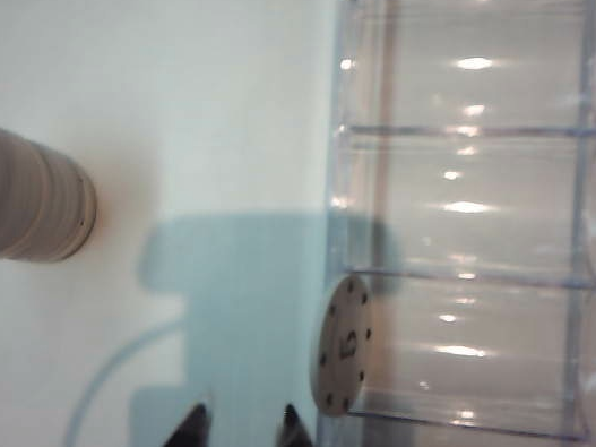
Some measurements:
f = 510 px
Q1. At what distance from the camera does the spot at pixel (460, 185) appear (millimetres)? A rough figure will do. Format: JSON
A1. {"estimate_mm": 155}

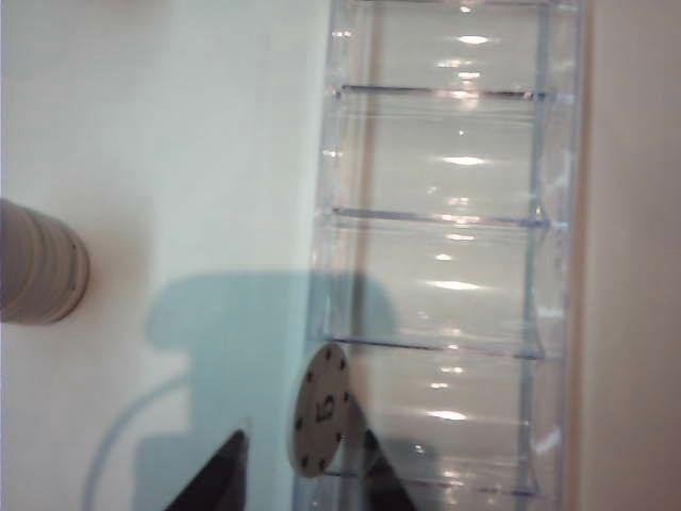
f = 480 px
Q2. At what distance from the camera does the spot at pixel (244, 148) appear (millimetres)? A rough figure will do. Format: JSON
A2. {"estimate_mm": 172}

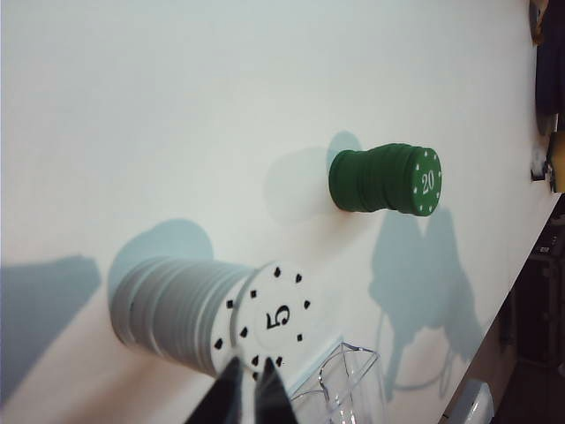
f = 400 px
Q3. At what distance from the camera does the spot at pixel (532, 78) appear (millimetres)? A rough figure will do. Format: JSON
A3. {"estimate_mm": 626}

